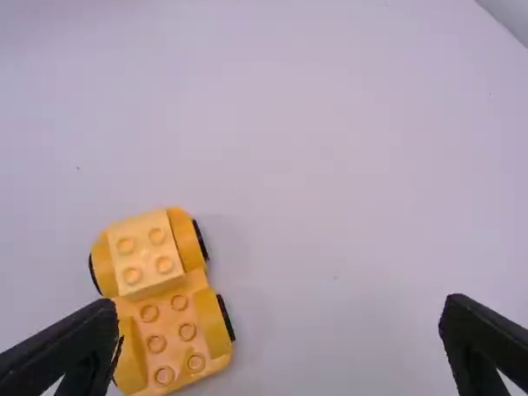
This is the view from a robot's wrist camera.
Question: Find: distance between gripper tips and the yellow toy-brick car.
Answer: 0.102 m.

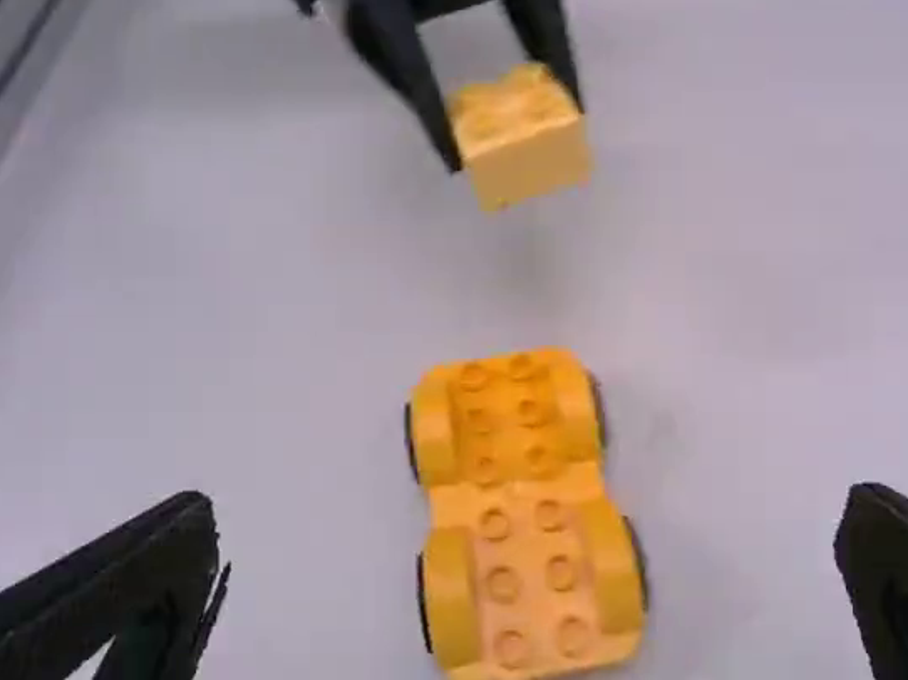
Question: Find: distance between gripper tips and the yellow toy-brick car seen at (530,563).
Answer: 0.092 m.

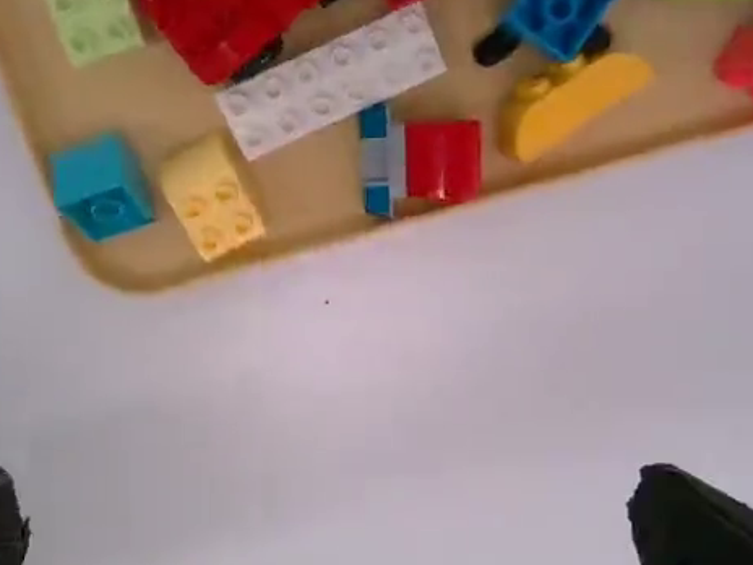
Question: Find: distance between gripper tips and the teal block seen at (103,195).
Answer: 0.224 m.

